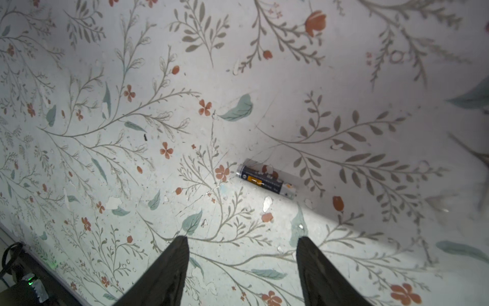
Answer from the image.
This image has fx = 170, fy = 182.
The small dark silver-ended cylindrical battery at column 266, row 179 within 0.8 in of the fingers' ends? no
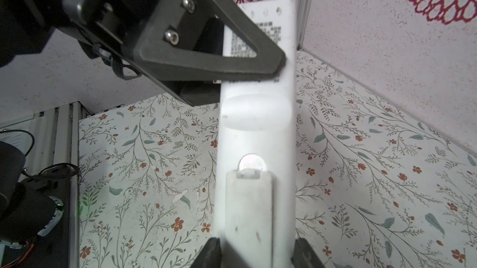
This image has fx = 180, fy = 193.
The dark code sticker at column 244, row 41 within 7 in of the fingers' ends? yes
